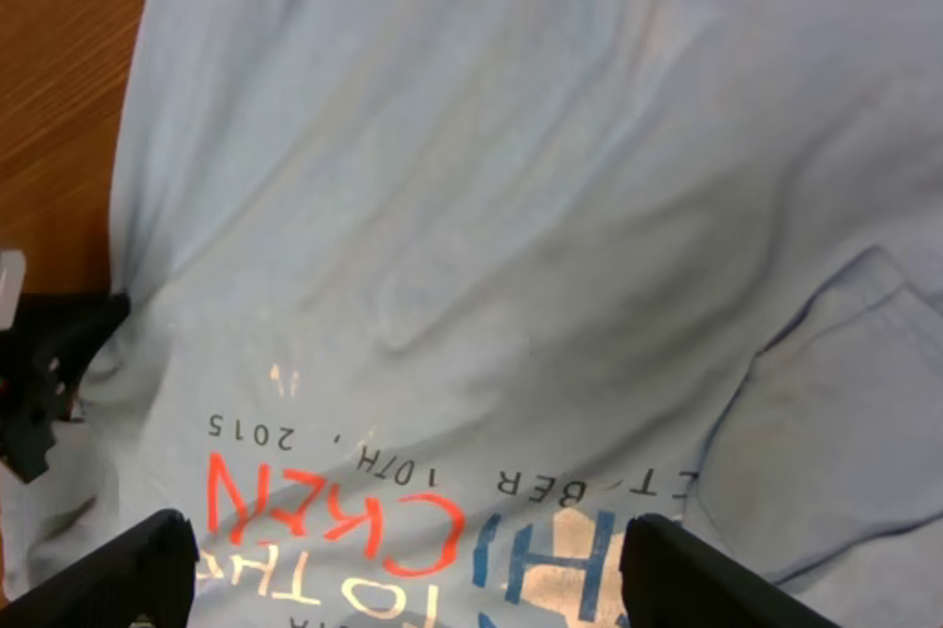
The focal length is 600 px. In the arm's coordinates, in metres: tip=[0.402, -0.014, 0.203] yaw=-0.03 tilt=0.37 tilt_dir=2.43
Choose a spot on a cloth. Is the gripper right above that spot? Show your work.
Cloth: at (552, 249)
Where the gripper would land: (534, 318)
Error right in the picture ~ 0.007 m
Error up in the picture ~ 0.033 m
Picture right, in the arm's axes = (cos(yaw), sin(yaw)) = (cos(-0.03), sin(-0.03)) = (1.000, -0.030)
Picture up, in the arm's axes = (-sin(yaw), cos(yaw)) = (0.030, 1.000)
Move = error right * picture right + error up * picture up = 0.007 * (1.000, -0.030) + 0.033 * (0.030, 1.000) = (0.008, 0.033) m
New position = tip + move = (0.402, -0.014) + (0.008, 0.033) = (0.410, 0.019) m
Distance to move = sqrt(0.008**2 + 0.033**2) = 0.034 m
Lined up (within 0.02 m)? 0.034 >= 0.02, so no
